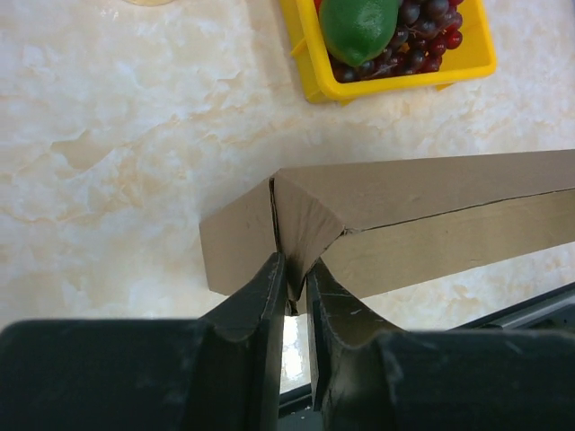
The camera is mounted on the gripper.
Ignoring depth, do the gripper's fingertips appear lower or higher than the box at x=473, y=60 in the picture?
lower

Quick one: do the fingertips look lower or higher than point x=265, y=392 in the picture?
higher

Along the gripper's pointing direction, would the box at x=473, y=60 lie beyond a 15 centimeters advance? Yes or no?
yes

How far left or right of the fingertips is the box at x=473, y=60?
right 21.7 centimeters

